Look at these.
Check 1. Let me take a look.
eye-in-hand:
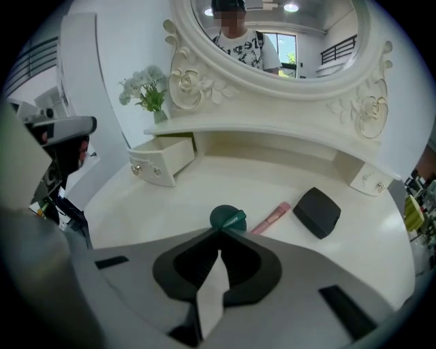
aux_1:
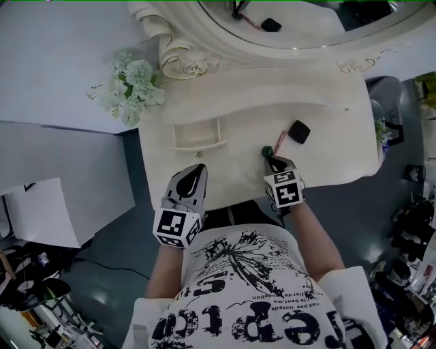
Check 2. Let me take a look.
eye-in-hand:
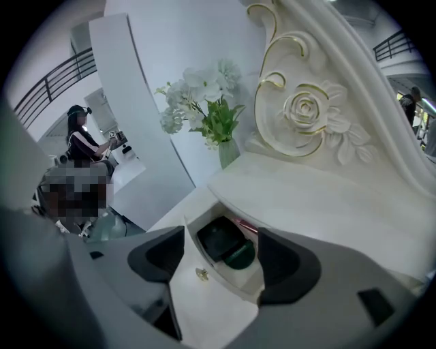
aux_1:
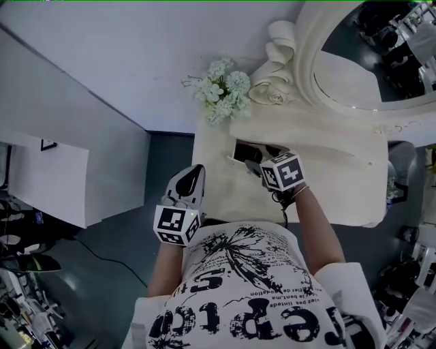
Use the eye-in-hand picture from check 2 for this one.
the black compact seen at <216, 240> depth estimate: 16 centimetres
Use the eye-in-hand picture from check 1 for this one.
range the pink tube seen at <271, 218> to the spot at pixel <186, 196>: 14 centimetres
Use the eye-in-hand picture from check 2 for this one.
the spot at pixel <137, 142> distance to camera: 51 centimetres
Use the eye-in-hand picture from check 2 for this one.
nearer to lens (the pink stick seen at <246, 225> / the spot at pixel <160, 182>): The pink stick seen at <246, 225>
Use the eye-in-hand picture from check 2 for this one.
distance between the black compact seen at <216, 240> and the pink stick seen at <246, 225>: 7 centimetres
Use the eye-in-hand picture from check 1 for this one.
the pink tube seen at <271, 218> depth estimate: 13 centimetres
